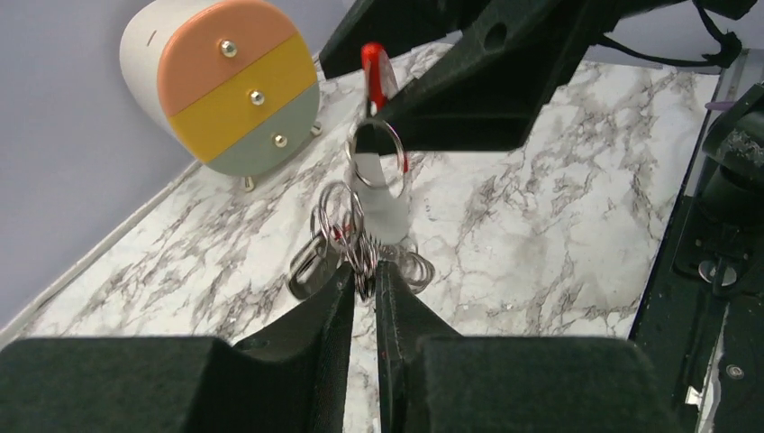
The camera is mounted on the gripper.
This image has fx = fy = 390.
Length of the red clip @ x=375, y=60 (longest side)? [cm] The estimated length of the red clip @ x=375, y=60 is 2.4 cm.
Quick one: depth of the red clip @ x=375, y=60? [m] From the lens, the red clip @ x=375, y=60 is about 0.158 m away.
